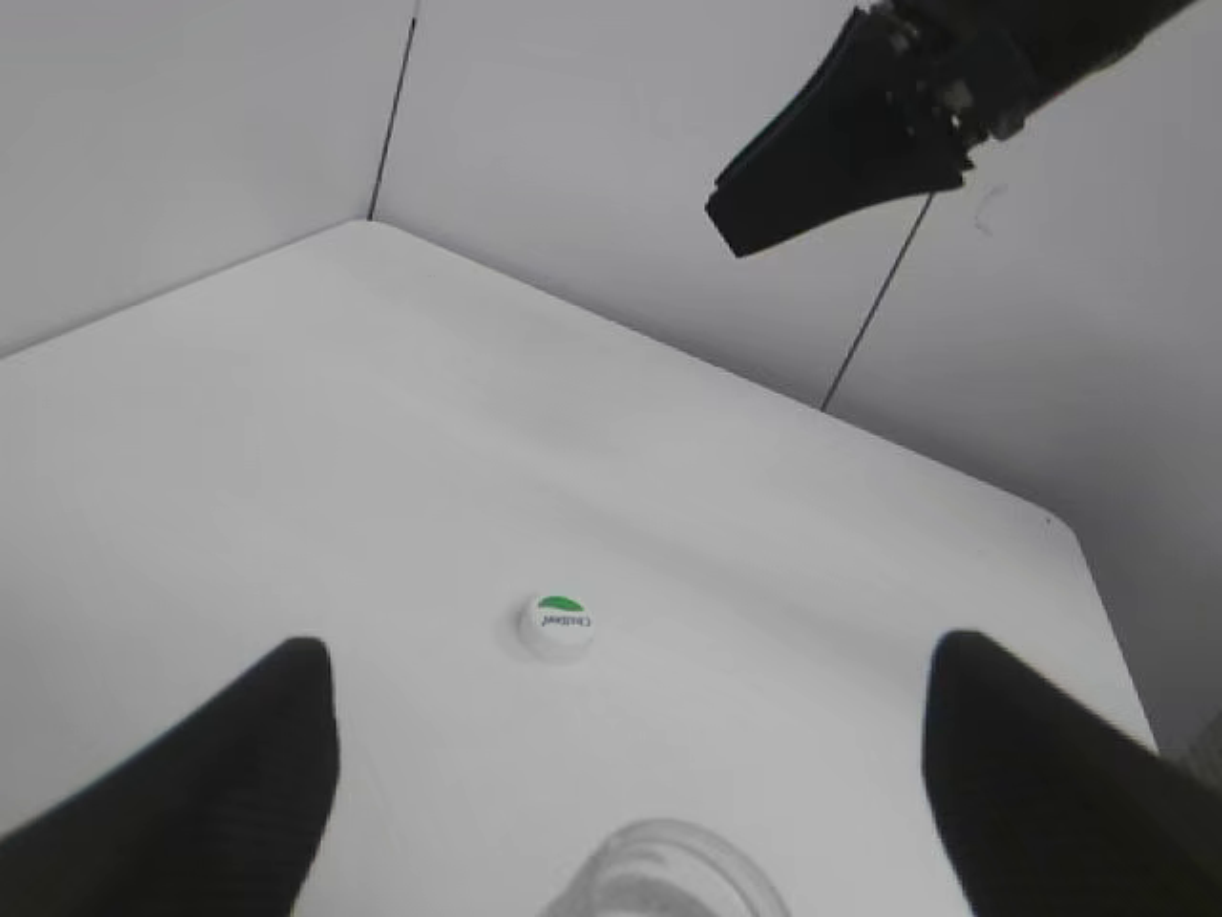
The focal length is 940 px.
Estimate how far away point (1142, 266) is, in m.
0.645
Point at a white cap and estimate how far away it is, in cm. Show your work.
Location: (558, 625)
Edge pixels: (520, 627), (592, 627)
Size in the image = 592 − 520 = 72 px
Real size ≈ 3.1 cm
Depth = focal length × real size ÷ size in the image = 940 × 3.1 ÷ 72 = 40.5 cm
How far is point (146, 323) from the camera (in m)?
0.496
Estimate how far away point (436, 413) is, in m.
0.519
